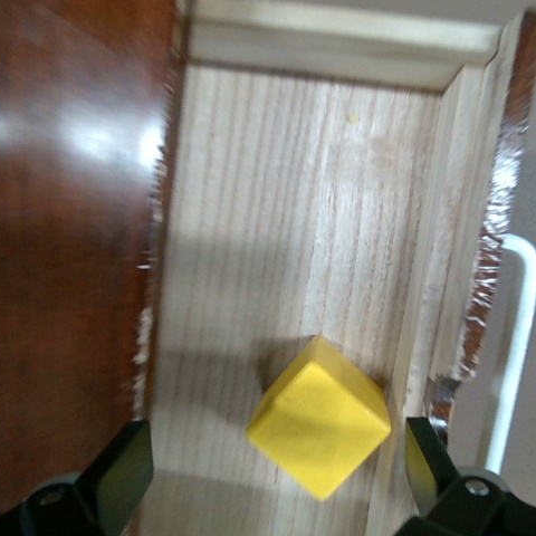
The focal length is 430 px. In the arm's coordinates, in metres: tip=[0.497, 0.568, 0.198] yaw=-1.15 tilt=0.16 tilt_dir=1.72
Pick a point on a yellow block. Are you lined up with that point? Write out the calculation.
Yellow block: at (318, 423)
Going straight down, the gripper lands at: (292, 398)
Error right in the image ≈ 0.012 m
Error up in the image ≈ -0.011 m
Image right, in the arm's axes = (cos(yaw), sin(yaw)) = (cos(-1.15), sin(-1.15)) = (0.408, -0.913)
Image up, in the arm's axes = (-sin(yaw), cos(yaw)) = (0.913, 0.408)
Move = error right * image right + error up * image up = 0.012 * (0.408, -0.913) + (-0.011) * (0.913, 0.408) = (-0.005, -0.015) m
Target = tip + move = (0.497, 0.568) + (-0.005, -0.015) = (0.492, 0.553) m
Length of the move = sqrt((-0.005)^2 + (-0.015)^2) = 0.016 m
Lined up (within 0.02 m)? 0.016 < 0.02, so yes
